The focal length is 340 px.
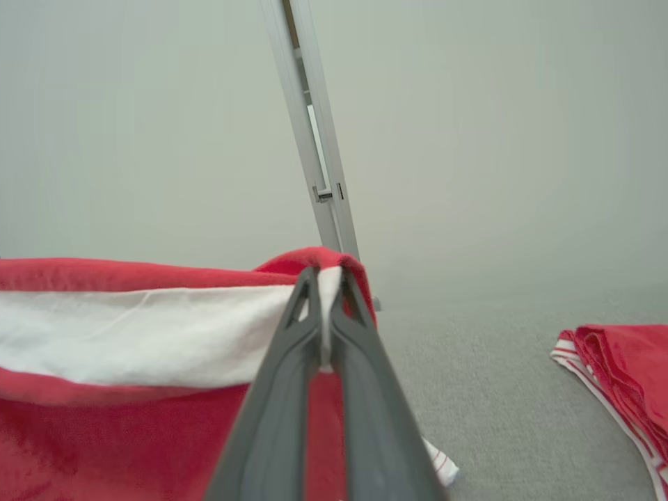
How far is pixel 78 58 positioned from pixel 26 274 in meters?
0.792

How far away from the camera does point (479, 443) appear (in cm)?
26.3

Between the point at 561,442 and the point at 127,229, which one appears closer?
the point at 561,442

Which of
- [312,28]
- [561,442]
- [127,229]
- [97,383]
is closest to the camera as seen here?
[97,383]

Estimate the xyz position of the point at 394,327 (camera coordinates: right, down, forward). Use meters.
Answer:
(0.074, 0.095, 0.431)

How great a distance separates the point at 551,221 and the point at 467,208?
5.93 inches

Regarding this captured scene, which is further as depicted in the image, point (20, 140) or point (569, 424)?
point (20, 140)

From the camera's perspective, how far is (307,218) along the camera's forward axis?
744mm

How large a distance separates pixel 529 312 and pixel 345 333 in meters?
0.402

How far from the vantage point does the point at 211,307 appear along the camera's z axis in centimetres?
12.8

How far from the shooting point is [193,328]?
0.126 metres

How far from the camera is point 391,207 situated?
696mm

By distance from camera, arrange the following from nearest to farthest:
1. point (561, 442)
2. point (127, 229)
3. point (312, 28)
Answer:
point (561, 442)
point (312, 28)
point (127, 229)

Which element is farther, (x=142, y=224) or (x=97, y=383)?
(x=142, y=224)

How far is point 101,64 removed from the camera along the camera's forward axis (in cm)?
68.5

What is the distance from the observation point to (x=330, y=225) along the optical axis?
2.428ft

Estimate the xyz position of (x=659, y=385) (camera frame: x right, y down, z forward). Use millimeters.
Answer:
(230, 95, 247)

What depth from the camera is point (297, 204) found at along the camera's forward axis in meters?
0.736

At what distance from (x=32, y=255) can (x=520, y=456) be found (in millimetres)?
1213

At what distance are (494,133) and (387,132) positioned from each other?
184 millimetres

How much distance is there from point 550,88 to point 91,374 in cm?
71.3

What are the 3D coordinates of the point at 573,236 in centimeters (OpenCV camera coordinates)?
(44.4, -2.7, 66.0)

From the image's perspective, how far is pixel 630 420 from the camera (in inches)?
9.67
